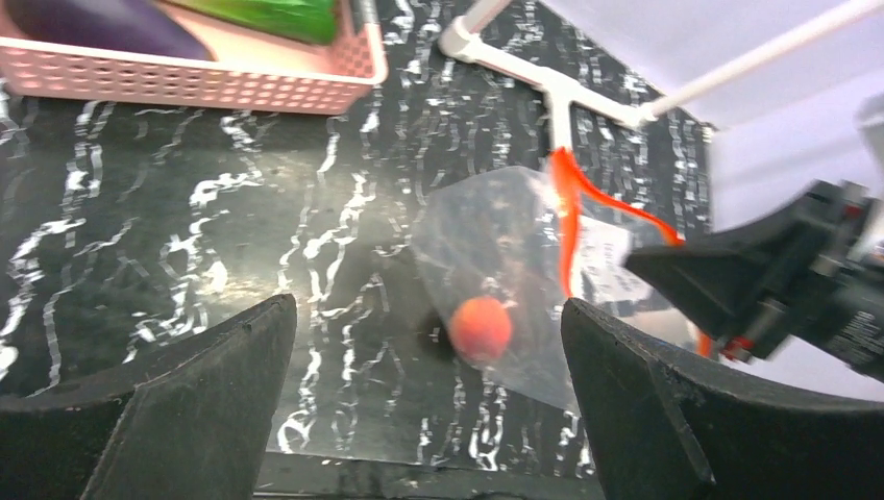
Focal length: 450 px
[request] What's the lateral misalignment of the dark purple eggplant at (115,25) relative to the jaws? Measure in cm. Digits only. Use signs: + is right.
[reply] -22.8
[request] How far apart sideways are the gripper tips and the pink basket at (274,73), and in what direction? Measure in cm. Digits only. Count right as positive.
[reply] -12.9
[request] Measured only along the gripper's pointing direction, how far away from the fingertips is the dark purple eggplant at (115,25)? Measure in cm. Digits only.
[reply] 25.0
